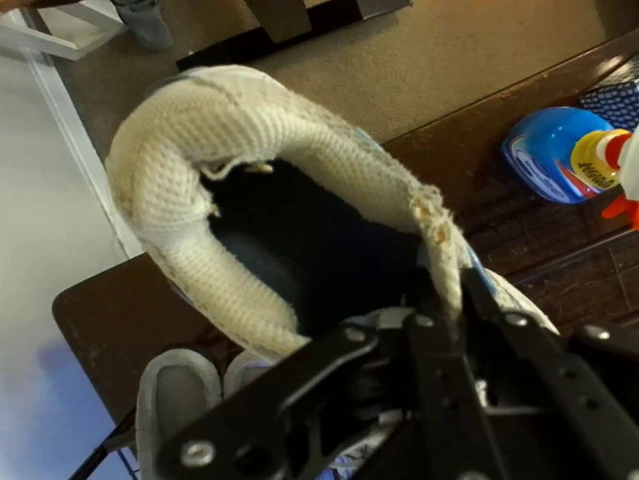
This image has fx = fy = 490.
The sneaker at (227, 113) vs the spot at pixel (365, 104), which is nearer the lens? The sneaker at (227, 113).
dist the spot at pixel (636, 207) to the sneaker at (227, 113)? 36.5 centimetres.
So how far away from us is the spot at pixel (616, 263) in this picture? 63.2 centimetres.
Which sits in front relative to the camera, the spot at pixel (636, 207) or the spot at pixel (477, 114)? The spot at pixel (636, 207).
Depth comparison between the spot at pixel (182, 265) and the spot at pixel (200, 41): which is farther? The spot at pixel (200, 41).
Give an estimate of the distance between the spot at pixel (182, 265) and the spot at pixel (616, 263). 65.5 centimetres.
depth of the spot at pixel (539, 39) 132.3 centimetres.
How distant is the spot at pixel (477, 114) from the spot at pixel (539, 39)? 90.9 centimetres.
